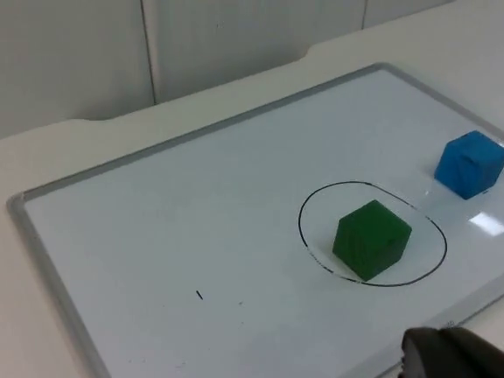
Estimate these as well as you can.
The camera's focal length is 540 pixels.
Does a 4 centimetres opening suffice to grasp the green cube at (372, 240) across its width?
Nope
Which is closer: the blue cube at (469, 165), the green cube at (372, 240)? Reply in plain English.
Checking the blue cube at (469, 165) against the green cube at (372, 240), the one with less depth is the green cube.
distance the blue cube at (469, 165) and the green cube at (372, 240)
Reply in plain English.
Straight-line distance, the blue cube at (469, 165) to the green cube at (372, 240): 17.8 centimetres.
